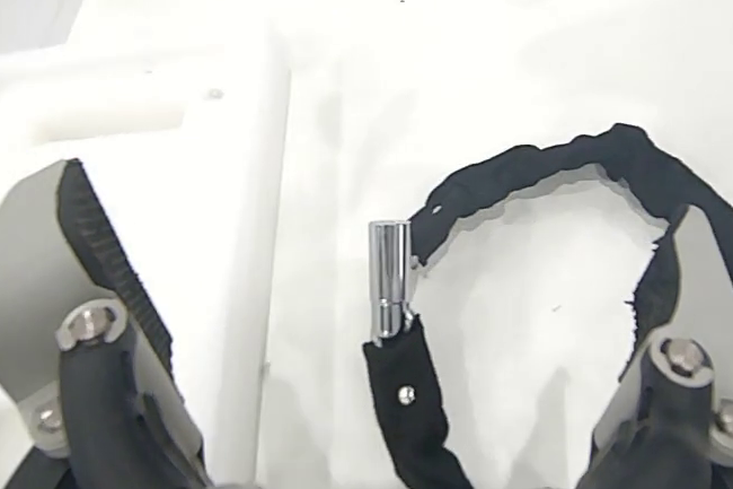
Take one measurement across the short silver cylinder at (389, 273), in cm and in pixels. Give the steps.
True span ≈ 4.9 cm
Edges: (388, 221), (391, 338)
Span in the image = √((391 - 388)² + (338 - 221)²) = 117 px
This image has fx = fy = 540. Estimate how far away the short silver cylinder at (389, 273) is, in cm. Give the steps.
Distance from the camera = focal length · true span / span in the image = 540 · 4.9 / 117 = 22.6 cm
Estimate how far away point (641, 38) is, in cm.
32.6
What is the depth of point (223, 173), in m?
0.266
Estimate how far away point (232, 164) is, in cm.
26.9
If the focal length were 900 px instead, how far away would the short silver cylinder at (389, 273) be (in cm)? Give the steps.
Distance from the camera = focal length · true span / span in the image = 900 · 4.9 / 117 = 37.7 cm
